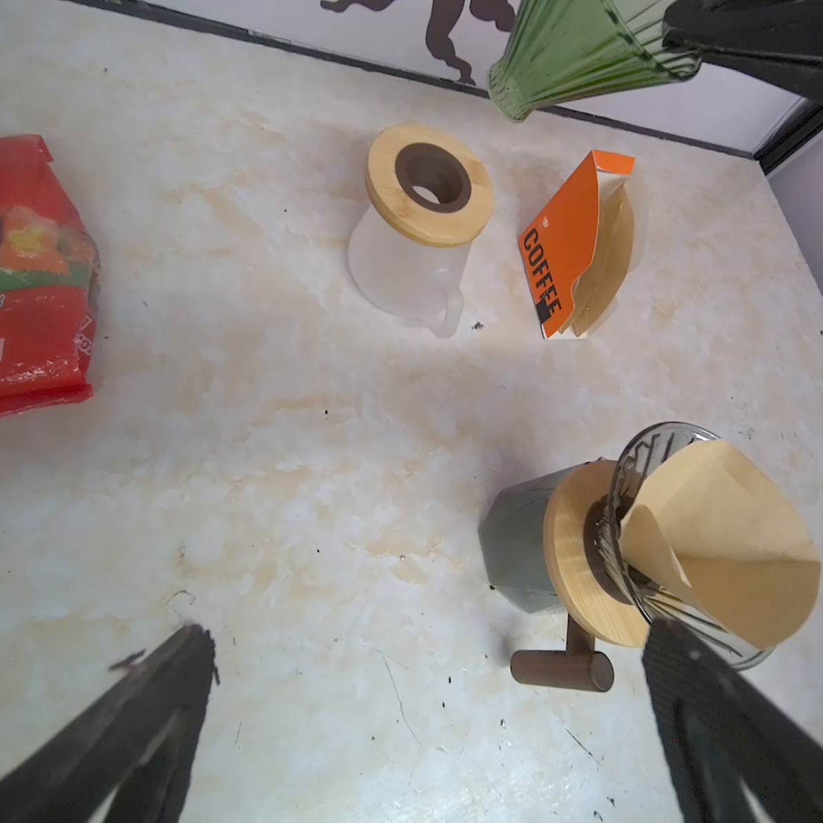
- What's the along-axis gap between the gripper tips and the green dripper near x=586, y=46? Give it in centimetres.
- 19 centimetres
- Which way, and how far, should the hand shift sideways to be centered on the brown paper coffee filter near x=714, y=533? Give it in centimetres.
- right 16 centimetres
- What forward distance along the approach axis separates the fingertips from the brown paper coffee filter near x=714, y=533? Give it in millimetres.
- 131 millimetres
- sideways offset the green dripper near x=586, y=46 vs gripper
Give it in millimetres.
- right 74 millimetres
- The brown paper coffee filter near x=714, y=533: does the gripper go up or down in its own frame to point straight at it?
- down
